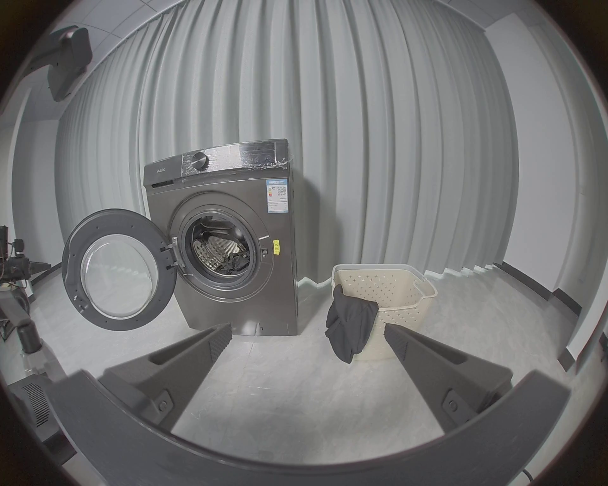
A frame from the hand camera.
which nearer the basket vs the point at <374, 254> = The basket.
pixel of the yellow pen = No yellow pen visible.
